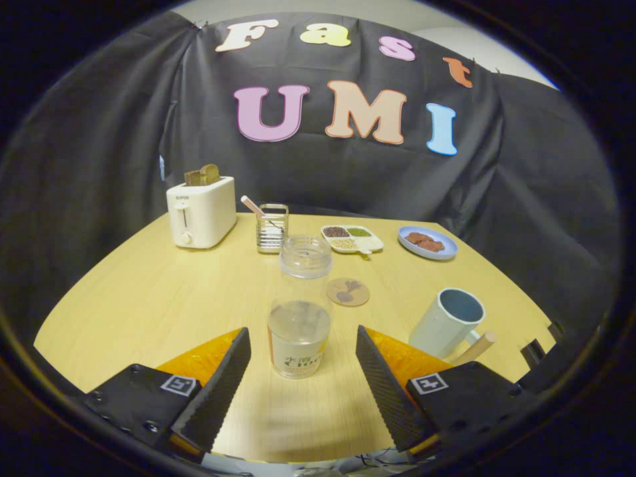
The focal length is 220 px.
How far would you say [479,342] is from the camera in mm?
173

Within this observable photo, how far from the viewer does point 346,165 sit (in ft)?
2.725

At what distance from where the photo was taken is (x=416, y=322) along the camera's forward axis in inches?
12.25

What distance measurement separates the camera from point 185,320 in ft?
0.864

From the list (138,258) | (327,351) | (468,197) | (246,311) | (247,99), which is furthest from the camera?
(468,197)

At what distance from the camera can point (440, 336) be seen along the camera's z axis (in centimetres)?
22.0

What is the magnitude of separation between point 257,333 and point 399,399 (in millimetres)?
256

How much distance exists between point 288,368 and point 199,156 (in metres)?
0.884

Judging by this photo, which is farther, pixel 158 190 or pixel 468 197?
pixel 468 197

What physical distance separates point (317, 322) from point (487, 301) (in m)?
0.432

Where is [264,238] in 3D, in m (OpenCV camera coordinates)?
(-0.118, 0.000, 0.472)

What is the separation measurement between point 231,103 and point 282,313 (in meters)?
0.900

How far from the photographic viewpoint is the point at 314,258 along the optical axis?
0.144m

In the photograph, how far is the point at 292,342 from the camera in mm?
166

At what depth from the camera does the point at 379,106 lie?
72.1cm

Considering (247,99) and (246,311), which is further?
(247,99)

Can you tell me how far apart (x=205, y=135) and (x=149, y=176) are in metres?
0.297

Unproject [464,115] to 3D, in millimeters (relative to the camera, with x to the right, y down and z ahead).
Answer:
(758, -735, 738)

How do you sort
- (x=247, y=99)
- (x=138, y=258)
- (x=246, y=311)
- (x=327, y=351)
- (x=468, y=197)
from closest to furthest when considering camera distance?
(x=327, y=351) < (x=246, y=311) < (x=138, y=258) < (x=247, y=99) < (x=468, y=197)

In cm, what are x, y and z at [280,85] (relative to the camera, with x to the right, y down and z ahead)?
(-13.9, -70.4, 64.3)

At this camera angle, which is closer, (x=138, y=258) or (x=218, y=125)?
(x=138, y=258)

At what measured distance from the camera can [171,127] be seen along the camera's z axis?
0.635 meters

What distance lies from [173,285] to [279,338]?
286mm
